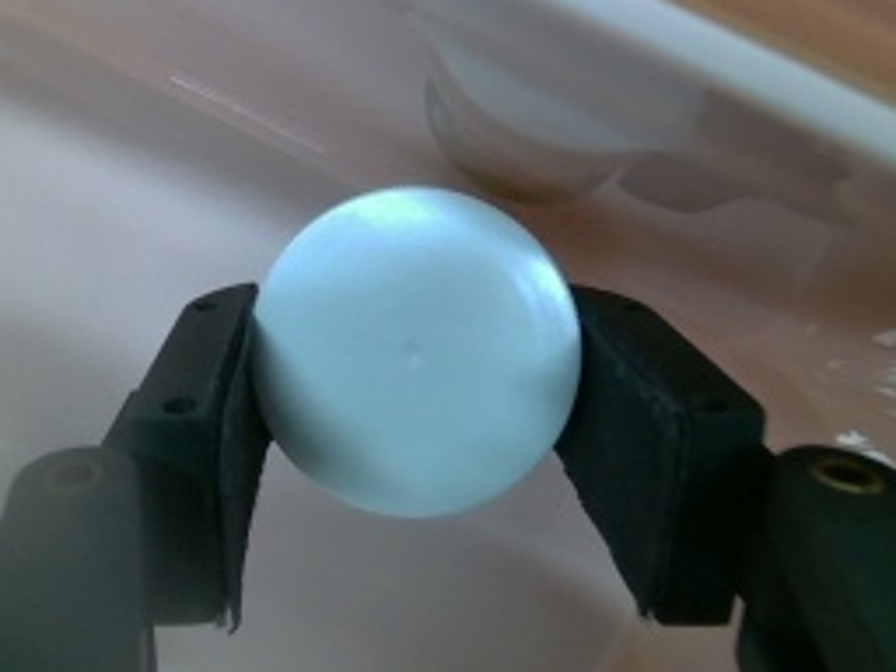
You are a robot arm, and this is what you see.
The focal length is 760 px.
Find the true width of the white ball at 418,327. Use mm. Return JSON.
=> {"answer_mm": 36}
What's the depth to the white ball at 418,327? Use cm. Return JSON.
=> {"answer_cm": 8.2}
